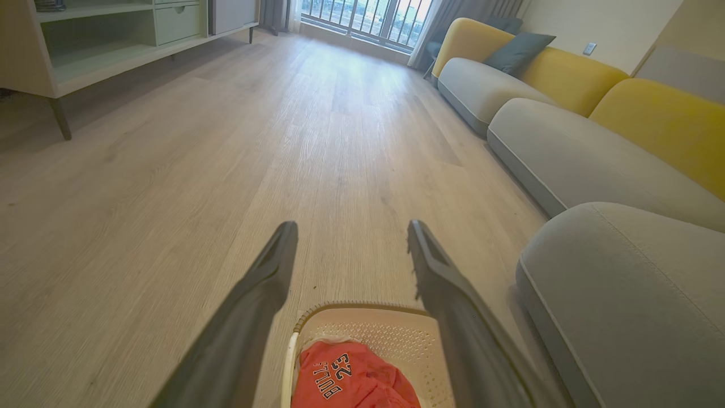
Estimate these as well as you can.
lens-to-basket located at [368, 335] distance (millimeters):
505
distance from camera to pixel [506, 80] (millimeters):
2004
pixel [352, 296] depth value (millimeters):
660
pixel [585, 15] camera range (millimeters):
2325
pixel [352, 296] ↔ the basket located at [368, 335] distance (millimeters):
160
